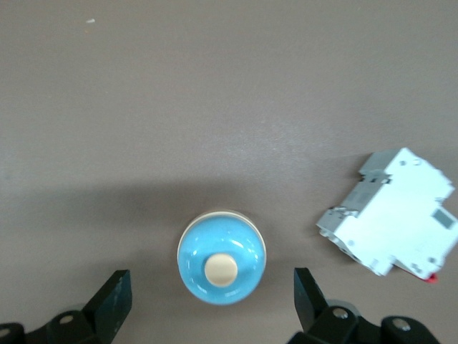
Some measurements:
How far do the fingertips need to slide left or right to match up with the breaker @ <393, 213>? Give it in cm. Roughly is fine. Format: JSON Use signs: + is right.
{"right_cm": 11}

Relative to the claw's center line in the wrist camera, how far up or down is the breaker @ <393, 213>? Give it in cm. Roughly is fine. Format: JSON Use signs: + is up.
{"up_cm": 3}

